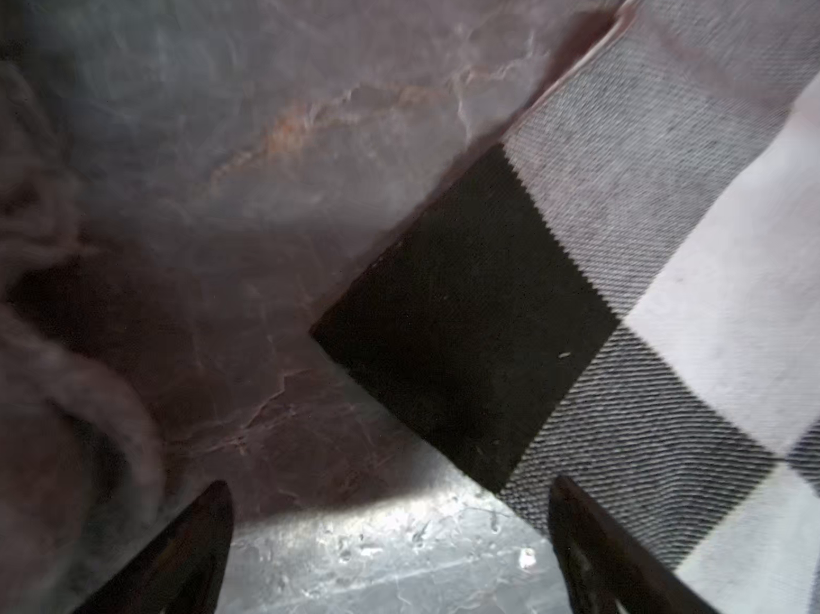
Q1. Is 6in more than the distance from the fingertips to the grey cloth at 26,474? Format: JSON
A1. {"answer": true}

